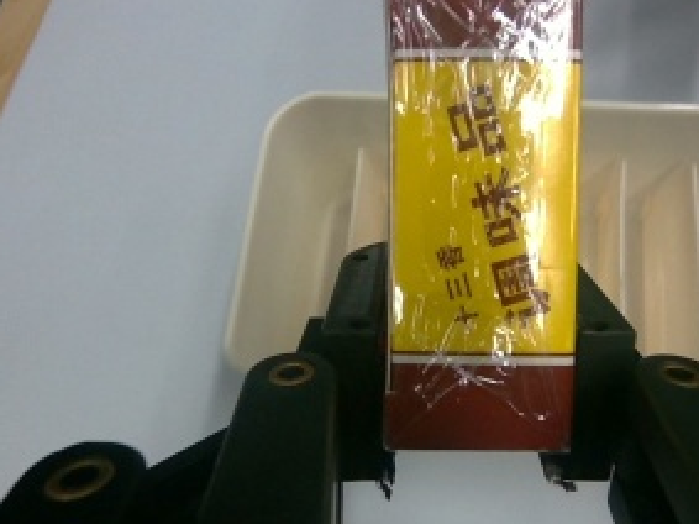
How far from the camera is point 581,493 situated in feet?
0.834

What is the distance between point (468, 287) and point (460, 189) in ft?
0.046

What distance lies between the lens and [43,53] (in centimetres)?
40.7

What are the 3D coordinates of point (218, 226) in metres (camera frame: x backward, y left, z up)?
(-0.341, 0.079, 0.022)

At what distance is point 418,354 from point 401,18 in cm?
4.7

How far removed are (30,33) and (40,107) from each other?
72mm

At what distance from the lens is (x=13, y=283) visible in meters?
0.354

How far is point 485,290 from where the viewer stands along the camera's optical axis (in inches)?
2.93

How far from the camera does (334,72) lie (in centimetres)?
36.3

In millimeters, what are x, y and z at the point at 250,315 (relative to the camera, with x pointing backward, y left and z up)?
(-228, 40, -22)

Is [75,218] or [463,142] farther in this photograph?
[75,218]

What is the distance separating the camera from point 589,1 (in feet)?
1.128

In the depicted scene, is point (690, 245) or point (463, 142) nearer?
point (463, 142)

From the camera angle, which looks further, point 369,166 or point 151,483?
point 369,166

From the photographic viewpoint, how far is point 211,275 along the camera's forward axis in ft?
1.086

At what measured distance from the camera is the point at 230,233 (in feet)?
1.108

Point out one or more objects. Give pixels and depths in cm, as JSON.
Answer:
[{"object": "packet", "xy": [485, 208], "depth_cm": 7.4}]
